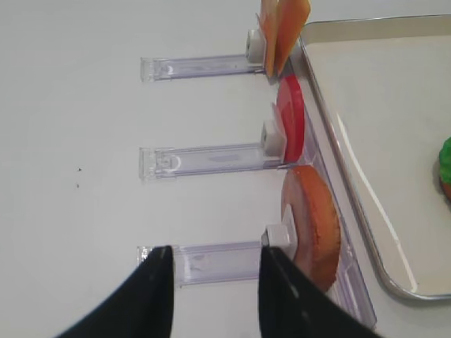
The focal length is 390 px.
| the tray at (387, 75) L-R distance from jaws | Right 0.213 m |
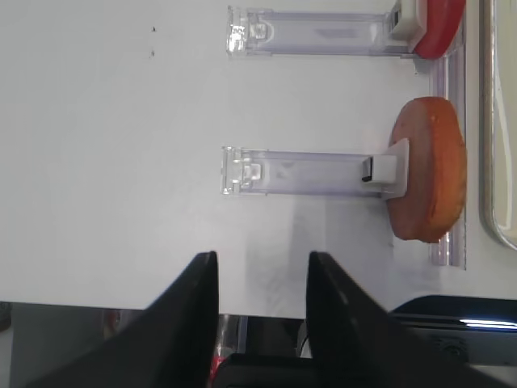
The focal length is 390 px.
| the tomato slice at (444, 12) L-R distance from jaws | Right 0.117 m |
